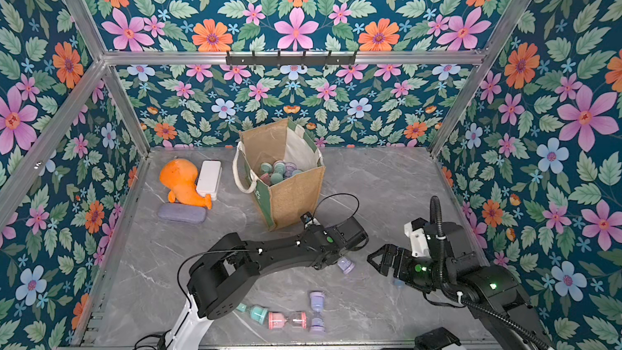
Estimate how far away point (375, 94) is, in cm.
108.1
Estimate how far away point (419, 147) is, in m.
1.260
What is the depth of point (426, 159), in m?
1.194
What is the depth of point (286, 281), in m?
0.891
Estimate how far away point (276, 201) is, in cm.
88.9
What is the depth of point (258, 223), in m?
1.014
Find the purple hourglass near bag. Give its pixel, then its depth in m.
(290, 166), 1.069 m
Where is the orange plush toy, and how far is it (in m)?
(179, 176), 1.041 m
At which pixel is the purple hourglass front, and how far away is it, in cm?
(317, 298), 84.0 cm
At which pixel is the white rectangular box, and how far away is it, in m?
(209, 175), 1.089 m
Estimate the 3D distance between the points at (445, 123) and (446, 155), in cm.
13.2
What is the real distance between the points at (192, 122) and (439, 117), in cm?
94.6
